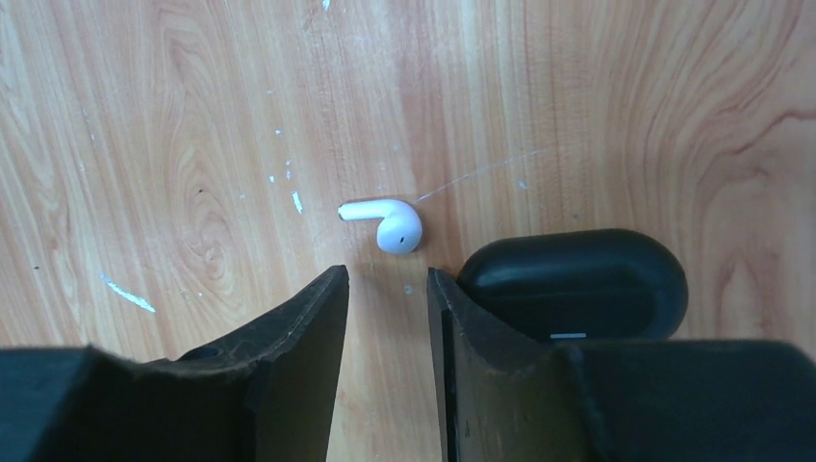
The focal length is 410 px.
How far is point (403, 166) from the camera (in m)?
0.145
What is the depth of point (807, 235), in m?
0.119
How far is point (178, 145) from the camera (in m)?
0.167
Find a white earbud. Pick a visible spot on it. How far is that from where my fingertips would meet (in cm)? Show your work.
Where the fingertips would meet: at (387, 278), depth ≈ 14.9 cm
White earbud: at (400, 226), depth ≈ 14.3 cm
Forward = object depth - fingertip depth = 14.3 - 14.9 = -0.6 cm
Right of the fingertips ≈ 0.5 cm
Down from the fingertips ≈ -1.9 cm
Distance = √(forward² + right² + down²) = √((-0.6)² + 0.5² + (-1.9)²) = 2.1 cm
